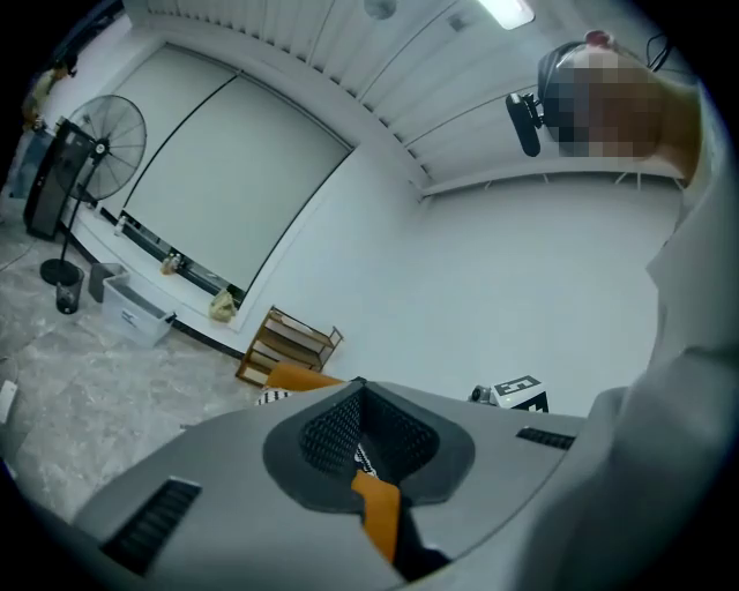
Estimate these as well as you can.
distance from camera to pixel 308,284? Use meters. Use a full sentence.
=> The distance from the camera to pixel 308,284 is 1.642 m.
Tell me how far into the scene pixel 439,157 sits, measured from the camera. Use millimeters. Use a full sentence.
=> The distance between the lens and pixel 439,157 is 1536 mm.
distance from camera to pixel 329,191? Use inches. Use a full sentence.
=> Measured from the camera, pixel 329,191 is 60.2 in away.
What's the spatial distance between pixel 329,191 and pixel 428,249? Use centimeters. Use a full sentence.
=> From pixel 329,191 to pixel 428,249 it is 111.1 cm.
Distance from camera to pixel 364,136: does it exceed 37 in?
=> Yes
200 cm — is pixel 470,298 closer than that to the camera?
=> Yes
